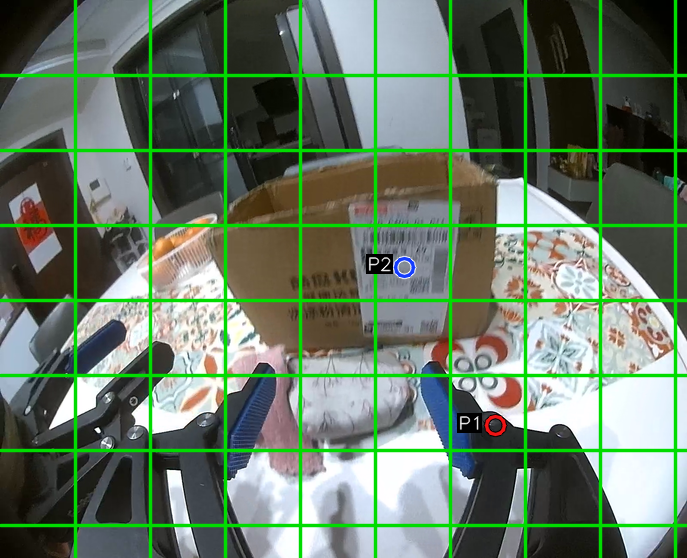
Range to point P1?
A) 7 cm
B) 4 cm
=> A
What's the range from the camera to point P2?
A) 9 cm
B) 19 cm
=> B
